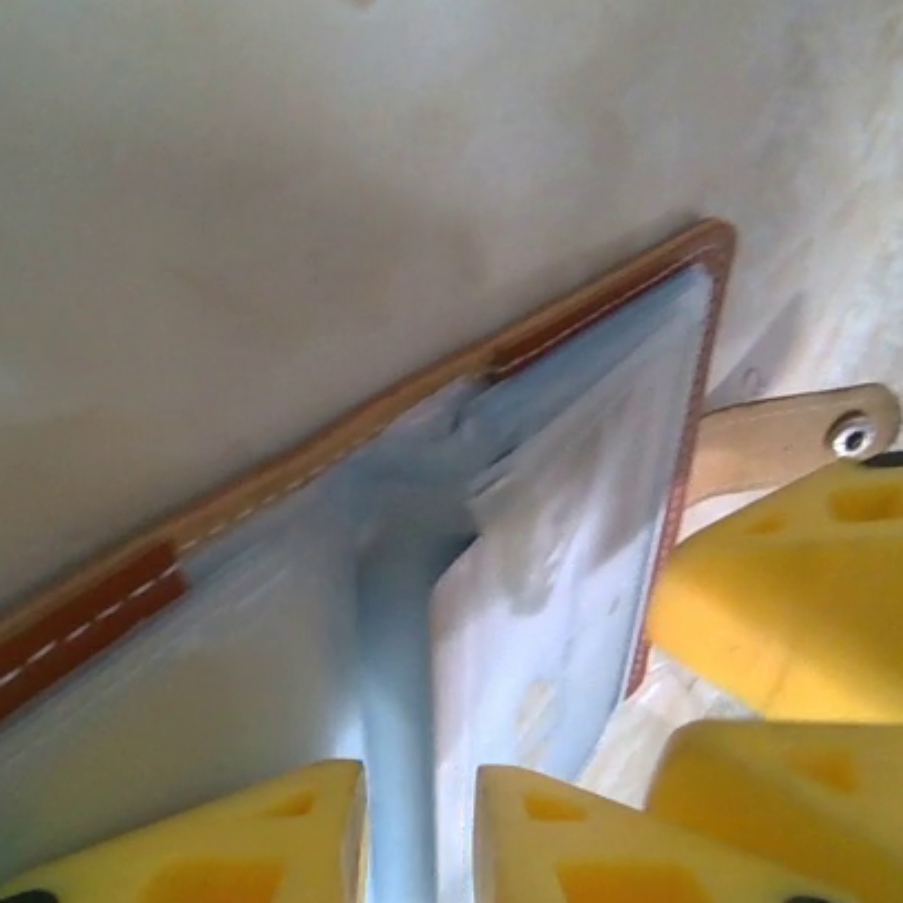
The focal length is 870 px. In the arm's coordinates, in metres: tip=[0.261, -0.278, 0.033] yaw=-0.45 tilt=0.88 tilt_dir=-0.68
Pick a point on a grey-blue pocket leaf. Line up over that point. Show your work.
Grey-blue pocket leaf: at (397, 680)
Going straight down, the gripper lands at: (343, 745)
Offset right in the picture ~ 0.006 m
Offset up in the picture ~ 0.008 m
Picture right, in the arm's axes = (cos(yaw), sin(yaw)) = (cos(-0.45), sin(-0.45)) = (0.900, -0.435)
Picture up, in the arm's axes = (-sin(yaw), cos(yaw)) = (0.435, 0.900)
Move = offset right * picture right + offset up * picture up = 0.006 * (0.900, -0.435) + 0.008 * (0.435, 0.900) = (0.009, 0.005) m
New position = tip + move = (0.261, -0.278) + (0.009, 0.005) = (0.270, -0.273) m
Length of the move = sqrt(0.009**2 + 0.005**2) = 0.010 m
Lined up already (within 0.02 m)? 0.010 < 0.02, so yes
